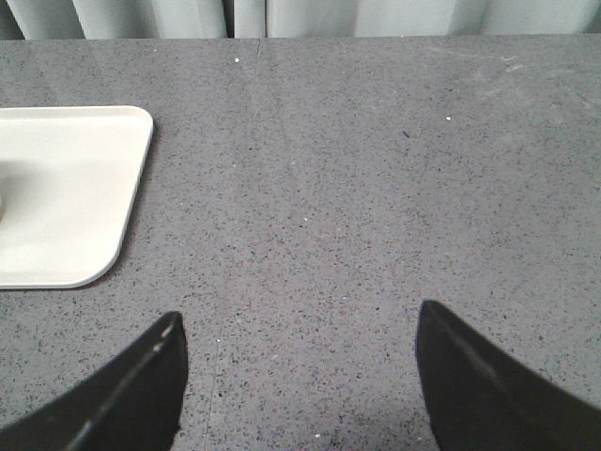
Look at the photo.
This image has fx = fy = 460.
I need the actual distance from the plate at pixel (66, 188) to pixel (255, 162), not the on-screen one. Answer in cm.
Just about 18.2cm.
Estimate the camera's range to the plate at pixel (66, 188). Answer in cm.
Maybe 44.3cm.
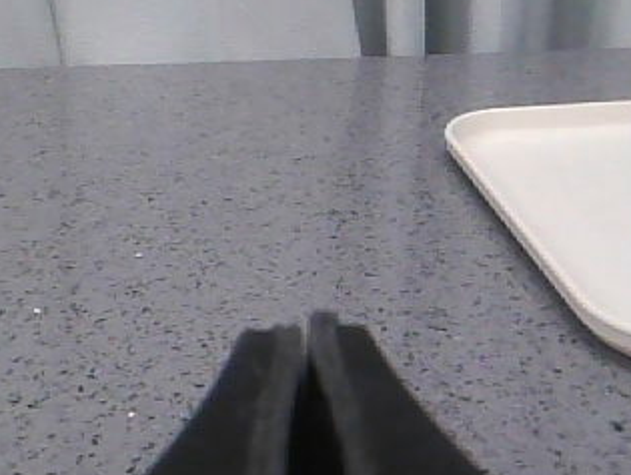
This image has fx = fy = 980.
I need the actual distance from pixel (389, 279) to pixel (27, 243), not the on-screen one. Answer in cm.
Just about 13.8cm.
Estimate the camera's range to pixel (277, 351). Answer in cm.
Maybe 11.3cm.
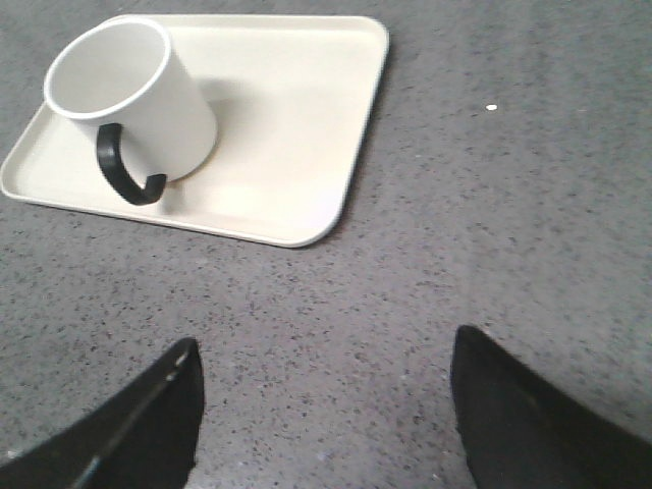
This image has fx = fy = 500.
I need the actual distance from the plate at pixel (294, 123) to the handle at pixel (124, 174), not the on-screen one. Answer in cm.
Just about 13.7cm.
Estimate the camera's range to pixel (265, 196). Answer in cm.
Maybe 36.9cm.
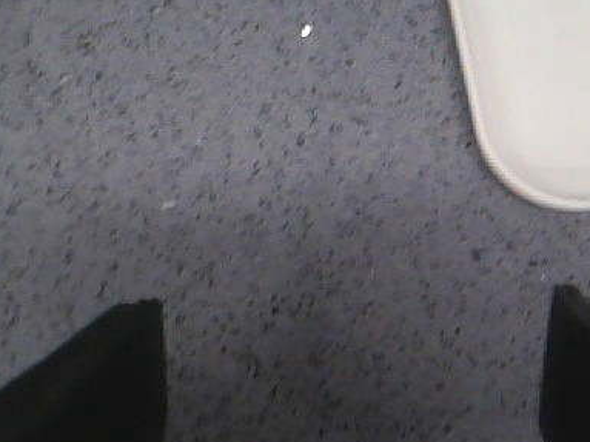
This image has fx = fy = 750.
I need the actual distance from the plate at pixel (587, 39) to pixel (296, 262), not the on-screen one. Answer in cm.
Just about 14.5cm.
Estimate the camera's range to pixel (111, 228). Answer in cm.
Maybe 26.1cm.
